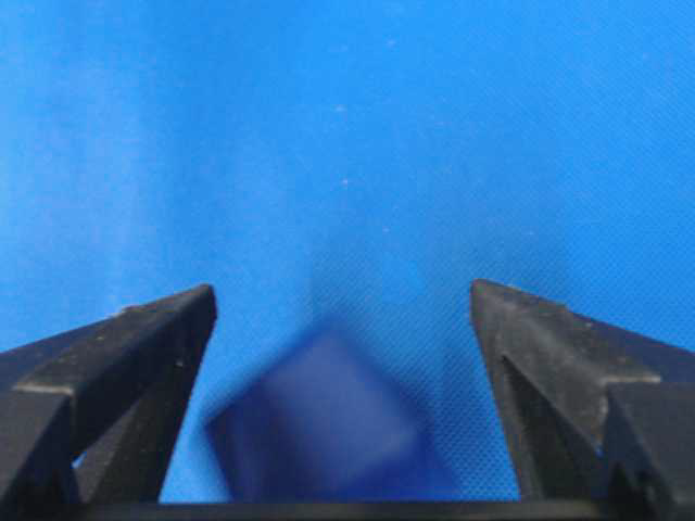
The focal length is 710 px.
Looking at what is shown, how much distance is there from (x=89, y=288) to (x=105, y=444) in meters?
0.10

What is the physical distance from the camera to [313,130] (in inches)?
8.49

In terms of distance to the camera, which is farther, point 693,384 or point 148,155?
point 148,155

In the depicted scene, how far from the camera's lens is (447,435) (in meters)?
0.19

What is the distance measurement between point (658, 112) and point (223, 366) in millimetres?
145

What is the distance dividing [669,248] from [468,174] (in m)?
0.06

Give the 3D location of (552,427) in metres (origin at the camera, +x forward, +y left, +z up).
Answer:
(0.125, -0.037, -0.028)

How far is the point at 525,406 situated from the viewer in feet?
0.42

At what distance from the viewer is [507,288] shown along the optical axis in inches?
5.74

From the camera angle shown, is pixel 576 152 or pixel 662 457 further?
pixel 576 152

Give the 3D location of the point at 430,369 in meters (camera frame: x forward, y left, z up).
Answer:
(0.193, -0.024, -0.027)

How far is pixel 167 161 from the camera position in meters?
0.22

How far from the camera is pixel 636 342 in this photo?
0.11 m

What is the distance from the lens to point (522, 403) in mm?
129

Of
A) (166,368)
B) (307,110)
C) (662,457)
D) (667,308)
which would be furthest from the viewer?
(307,110)

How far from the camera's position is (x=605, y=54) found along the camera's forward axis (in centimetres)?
20.9

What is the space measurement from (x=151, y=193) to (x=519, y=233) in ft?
0.36

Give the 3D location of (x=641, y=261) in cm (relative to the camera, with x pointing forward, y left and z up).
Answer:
(19.4, -8.2, 0.2)

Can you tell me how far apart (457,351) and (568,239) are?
0.04m

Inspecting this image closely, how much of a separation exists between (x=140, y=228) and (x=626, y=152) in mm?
144

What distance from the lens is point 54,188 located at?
219 mm

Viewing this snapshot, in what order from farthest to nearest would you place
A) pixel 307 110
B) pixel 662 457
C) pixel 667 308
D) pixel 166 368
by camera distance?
pixel 307 110 → pixel 667 308 → pixel 166 368 → pixel 662 457

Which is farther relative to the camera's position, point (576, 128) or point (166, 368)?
point (576, 128)
